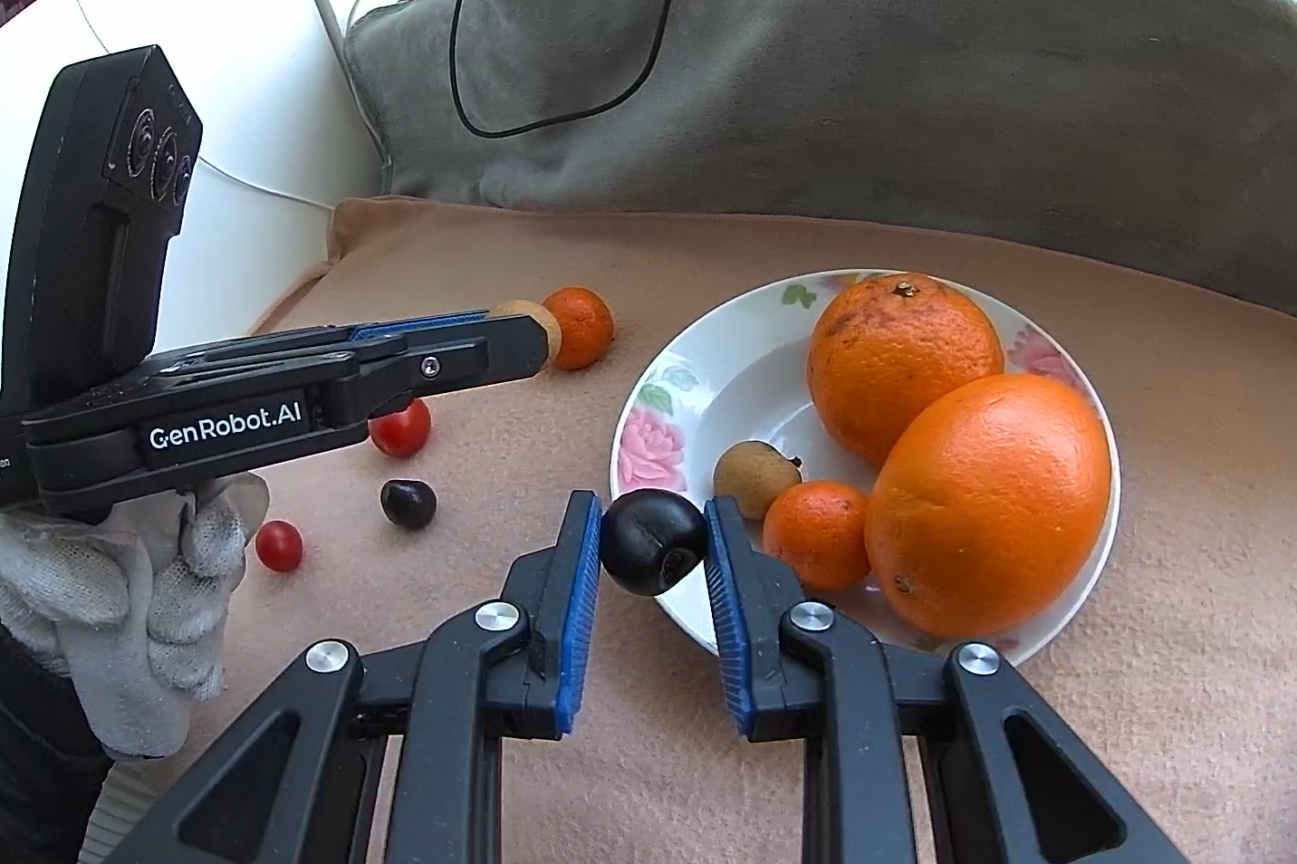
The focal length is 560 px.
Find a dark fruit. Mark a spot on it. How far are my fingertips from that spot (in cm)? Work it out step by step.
Where the fingertips would meet: at (650, 522), depth ≈ 12.9 cm
Dark fruit: at (654, 541), depth ≈ 10.8 cm
Ahead = object depth - fingertip depth = 10.8 - 12.9 = -2.1 cm
Right of the fingertips ≈ 0.1 cm
Down from the fingertips ≈ -0.2 cm
Distance = sqrt(ahead^2 + right^2 + down^2) = sqrt((-2.1)^2 + 0.1^2 + (-0.2)^2) = 2.1 cm
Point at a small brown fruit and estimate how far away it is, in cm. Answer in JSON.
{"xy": [754, 470], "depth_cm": 17.8}
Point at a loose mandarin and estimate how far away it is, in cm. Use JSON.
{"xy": [583, 328], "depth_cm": 26.2}
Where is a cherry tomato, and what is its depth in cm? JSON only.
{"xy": [279, 546], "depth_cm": 21.2}
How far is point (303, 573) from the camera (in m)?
0.215
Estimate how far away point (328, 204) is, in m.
0.444
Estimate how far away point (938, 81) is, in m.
0.203
